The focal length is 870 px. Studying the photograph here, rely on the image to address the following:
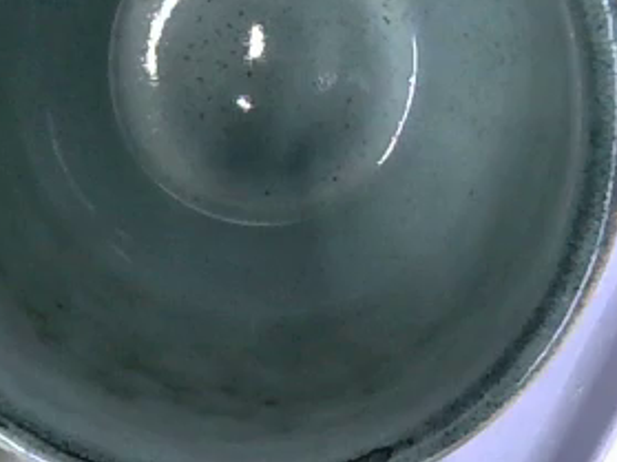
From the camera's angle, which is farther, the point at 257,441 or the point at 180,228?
the point at 180,228

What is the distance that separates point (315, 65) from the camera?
127 millimetres

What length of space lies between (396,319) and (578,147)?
31mm

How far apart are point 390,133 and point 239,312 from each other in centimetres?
3.4

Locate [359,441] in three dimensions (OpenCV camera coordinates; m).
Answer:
(0.006, 0.023, 0.093)

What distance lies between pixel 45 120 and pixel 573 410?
127 millimetres

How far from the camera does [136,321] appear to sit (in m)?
0.110

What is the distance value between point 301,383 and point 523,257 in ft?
0.099

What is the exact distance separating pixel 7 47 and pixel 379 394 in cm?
6.1

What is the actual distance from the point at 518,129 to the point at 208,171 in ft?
0.158

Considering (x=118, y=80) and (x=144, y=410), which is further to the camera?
(x=118, y=80)

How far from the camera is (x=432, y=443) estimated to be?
9.0cm

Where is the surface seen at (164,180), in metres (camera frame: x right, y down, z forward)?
(-0.021, -0.007, 0.129)

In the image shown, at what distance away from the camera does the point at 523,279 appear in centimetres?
9.4

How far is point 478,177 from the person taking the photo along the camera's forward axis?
0.109 meters

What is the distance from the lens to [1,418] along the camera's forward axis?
0.087 metres

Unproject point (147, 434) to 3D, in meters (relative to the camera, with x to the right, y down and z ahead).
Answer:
(-0.018, 0.023, 0.095)

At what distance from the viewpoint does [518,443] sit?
0.188 metres

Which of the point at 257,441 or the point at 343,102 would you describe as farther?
the point at 343,102

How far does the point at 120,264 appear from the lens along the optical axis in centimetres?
11.6

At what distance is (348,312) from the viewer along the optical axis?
0.113 meters
